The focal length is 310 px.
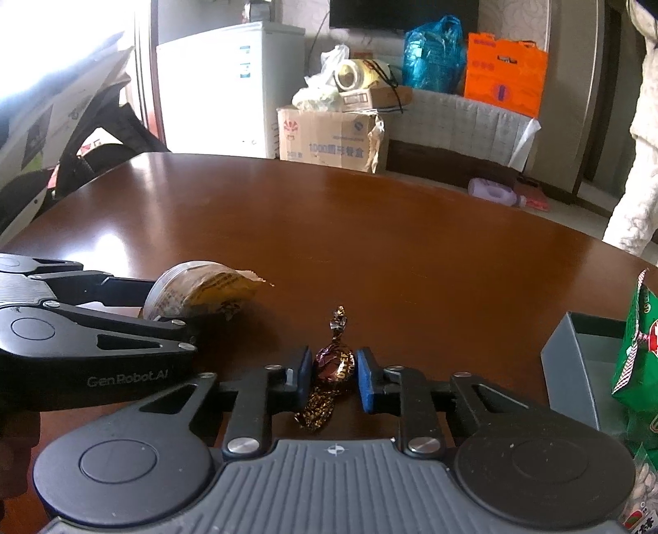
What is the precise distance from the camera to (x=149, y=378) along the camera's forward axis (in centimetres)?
9.9

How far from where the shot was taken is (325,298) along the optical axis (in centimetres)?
22.0

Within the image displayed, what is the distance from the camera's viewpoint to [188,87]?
1.54 meters

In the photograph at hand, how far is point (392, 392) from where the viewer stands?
0.09 m

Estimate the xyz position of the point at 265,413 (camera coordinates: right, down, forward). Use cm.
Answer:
(-1.8, 3.4, 6.9)

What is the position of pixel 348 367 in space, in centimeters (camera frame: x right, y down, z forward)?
(0.6, 4.0, 13.2)

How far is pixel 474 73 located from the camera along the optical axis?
119.3cm

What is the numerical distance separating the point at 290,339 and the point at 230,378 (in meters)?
0.05

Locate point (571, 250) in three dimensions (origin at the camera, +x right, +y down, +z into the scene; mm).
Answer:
(287, -33, 287)

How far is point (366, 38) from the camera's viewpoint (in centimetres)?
158.5

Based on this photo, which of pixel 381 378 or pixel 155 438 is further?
pixel 381 378

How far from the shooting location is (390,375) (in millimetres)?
99

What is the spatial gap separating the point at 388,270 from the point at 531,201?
1.65 meters

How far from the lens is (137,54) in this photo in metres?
1.41

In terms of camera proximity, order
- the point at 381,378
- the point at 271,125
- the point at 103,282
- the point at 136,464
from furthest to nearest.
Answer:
1. the point at 271,125
2. the point at 103,282
3. the point at 381,378
4. the point at 136,464

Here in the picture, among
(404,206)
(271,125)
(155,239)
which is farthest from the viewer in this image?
(271,125)

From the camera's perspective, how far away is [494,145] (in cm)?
136.1

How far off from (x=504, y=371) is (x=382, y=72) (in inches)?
56.38

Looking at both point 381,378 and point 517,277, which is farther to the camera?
point 517,277

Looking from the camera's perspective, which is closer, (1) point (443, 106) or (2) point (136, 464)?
(2) point (136, 464)

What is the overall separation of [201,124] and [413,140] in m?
1.36

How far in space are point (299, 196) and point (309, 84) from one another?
1.34m

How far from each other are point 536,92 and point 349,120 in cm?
99.1
